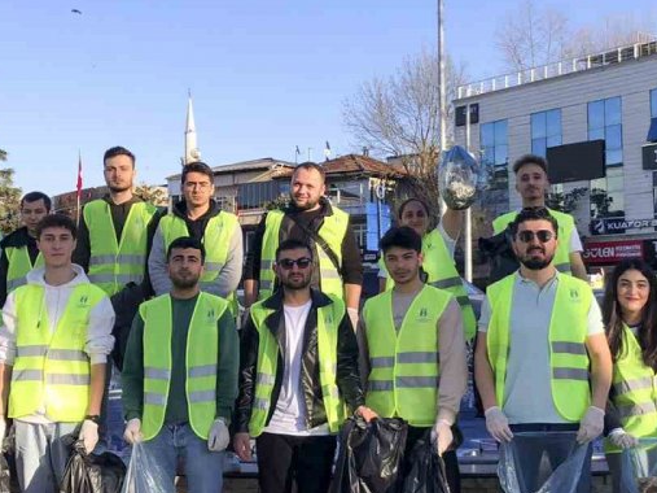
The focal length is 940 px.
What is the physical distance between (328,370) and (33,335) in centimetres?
147

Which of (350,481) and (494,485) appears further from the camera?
(494,485)

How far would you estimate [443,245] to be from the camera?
6.16 metres

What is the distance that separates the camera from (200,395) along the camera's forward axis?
4514mm

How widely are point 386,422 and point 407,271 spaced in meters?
0.72

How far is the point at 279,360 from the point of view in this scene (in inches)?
177

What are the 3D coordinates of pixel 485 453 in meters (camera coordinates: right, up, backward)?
(1.02, -1.34, -6.14)

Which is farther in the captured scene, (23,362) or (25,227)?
(25,227)

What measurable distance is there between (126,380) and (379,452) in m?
1.29

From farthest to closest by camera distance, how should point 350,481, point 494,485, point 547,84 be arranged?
point 547,84, point 494,485, point 350,481

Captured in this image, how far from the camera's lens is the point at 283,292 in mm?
4637

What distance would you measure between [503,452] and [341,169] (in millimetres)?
46934

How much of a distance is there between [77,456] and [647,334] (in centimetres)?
277

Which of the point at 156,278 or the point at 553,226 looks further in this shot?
the point at 156,278

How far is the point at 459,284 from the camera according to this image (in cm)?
621

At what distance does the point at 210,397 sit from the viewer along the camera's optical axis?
4.53m

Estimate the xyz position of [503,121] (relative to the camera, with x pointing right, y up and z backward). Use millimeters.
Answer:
(7953, 5695, -42536)

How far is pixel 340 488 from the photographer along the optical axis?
168 inches

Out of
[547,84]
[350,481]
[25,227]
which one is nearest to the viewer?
[350,481]

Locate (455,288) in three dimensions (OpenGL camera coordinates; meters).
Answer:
(0.82, -0.27, -6.09)

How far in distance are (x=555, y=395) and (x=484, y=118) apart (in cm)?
4011

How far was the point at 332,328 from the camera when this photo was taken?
176 inches

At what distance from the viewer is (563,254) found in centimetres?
542
